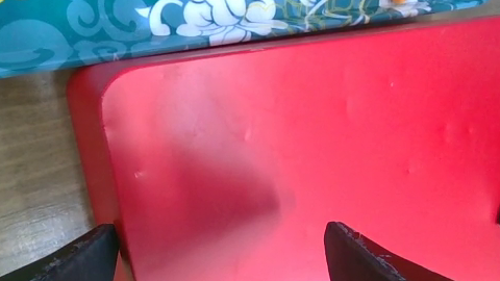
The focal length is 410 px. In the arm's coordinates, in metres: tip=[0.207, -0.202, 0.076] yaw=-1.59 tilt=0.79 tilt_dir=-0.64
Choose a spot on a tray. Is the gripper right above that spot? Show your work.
Tray: at (46, 17)
Spot straight below the gripper: (220, 233)
Gap right in the image ≈ -0.043 m
Gap up in the image ≈ 0.079 m
Image right, in the arm's axes = (cos(yaw), sin(yaw)) = (cos(-1.59), sin(-1.59)) = (-0.019, -1.000)
Image up, in the arm's axes = (-sin(yaw), cos(yaw)) = (1.000, -0.019)
Move = gap right * image right + gap up * image up = -0.043 * (-0.019, -1.000) + 0.079 * (1.000, -0.019) = (0.080, 0.041) m
New position = tip + move = (0.207, -0.202) + (0.080, 0.041) = (0.287, -0.161) m
Length of the move = sqrt(0.080^2 + 0.041^2) = 0.090 m
Lined up (within 0.02 m)? 0.090 >= 0.02, so no
